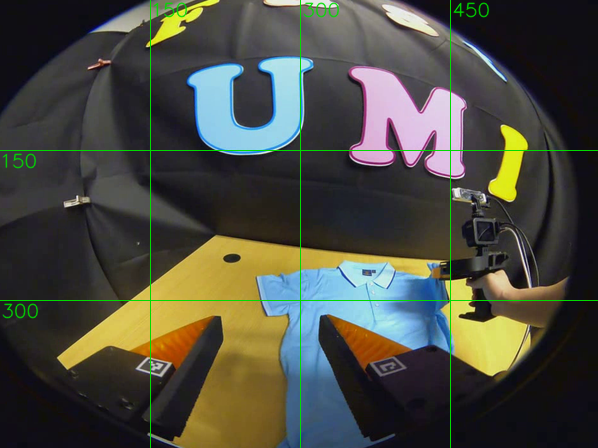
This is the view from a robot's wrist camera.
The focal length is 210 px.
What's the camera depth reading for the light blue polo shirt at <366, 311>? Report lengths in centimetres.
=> 39.9
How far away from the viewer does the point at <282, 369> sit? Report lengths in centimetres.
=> 24.5
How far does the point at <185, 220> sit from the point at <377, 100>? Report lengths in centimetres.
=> 71.8
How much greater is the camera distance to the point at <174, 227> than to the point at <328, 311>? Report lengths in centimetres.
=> 22.2
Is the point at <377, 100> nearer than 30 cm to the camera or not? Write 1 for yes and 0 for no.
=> 0
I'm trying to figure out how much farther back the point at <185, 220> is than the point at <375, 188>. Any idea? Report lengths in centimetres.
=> 13.5
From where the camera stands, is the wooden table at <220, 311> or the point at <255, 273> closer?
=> wooden table at <220, 311>
